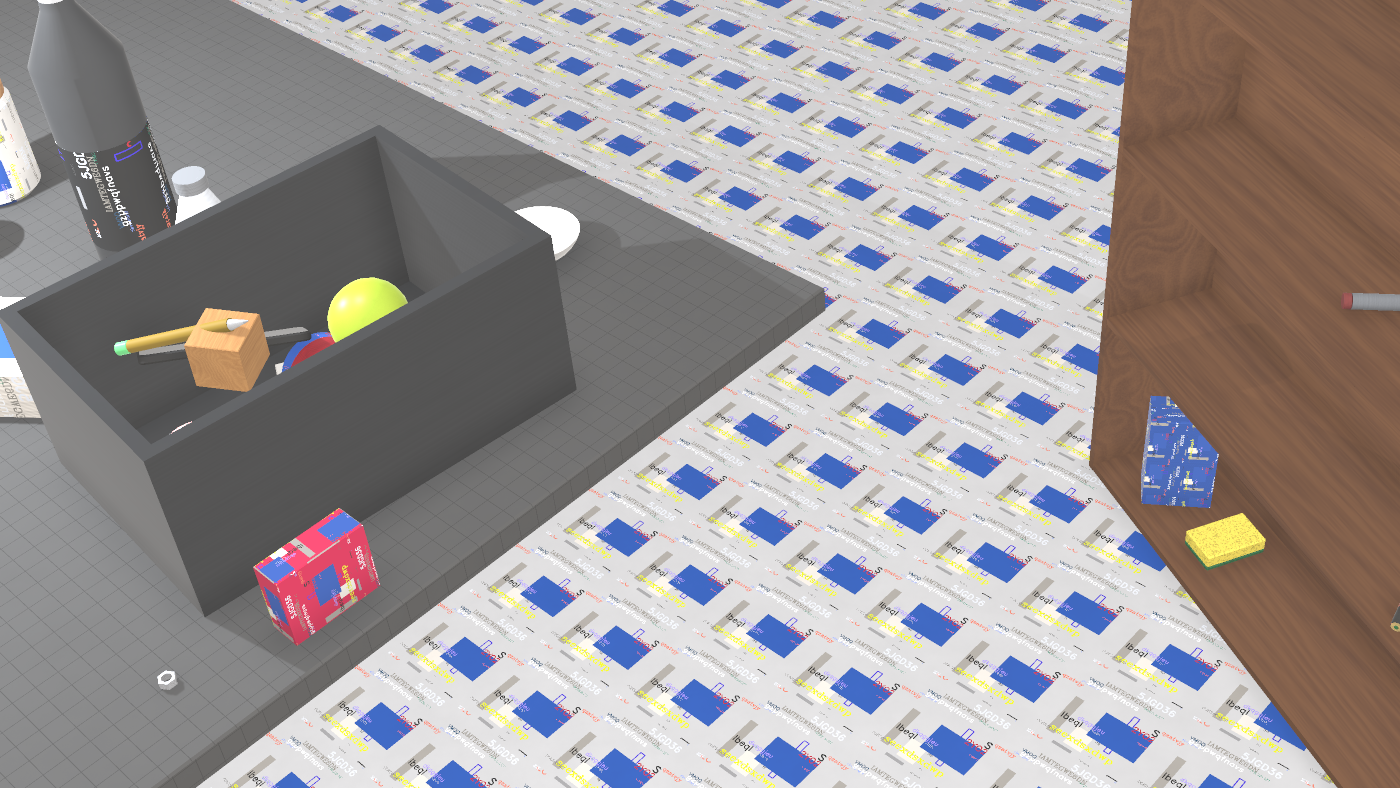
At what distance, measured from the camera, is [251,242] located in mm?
1549

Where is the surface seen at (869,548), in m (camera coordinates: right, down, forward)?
(0.246, 0.224, 2.515)

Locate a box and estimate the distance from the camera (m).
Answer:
(317,576), 1.332 m

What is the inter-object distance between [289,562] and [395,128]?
73.5 centimetres

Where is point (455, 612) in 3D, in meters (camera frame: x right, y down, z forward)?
(-0.350, 0.313, 2.484)

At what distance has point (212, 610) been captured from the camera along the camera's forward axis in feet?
4.532

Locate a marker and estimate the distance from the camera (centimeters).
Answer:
(174, 336), 142.2 centimeters

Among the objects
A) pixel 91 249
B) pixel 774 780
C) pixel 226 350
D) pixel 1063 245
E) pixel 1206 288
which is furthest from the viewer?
pixel 1063 245

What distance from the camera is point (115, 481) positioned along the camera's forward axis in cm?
138.6

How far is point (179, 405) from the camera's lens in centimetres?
157.7

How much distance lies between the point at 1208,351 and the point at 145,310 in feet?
4.711

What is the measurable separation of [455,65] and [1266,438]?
2066 millimetres

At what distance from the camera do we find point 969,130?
3330 mm

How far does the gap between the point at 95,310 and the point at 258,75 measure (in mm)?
638

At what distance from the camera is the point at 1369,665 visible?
89.33 inches

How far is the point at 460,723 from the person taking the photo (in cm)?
233.0

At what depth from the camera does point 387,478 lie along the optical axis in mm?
1446

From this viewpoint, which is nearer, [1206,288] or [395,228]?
[395,228]

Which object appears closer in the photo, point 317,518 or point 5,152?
point 317,518
